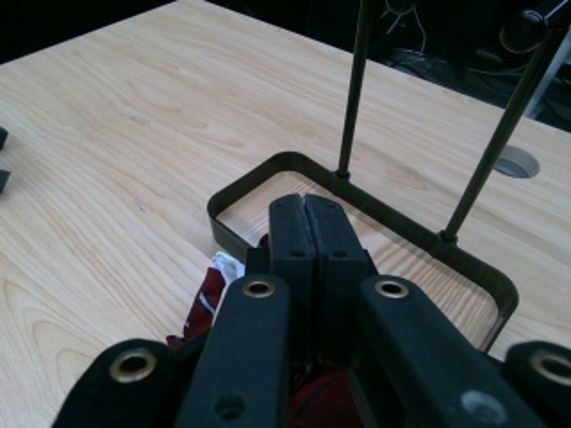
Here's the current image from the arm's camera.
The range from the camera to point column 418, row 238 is 28 cm.
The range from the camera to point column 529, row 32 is 12 cm.
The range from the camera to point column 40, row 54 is 49 cm.
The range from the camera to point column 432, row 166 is 36 cm.
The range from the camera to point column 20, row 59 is 48 cm.
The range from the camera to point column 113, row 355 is 6 cm.
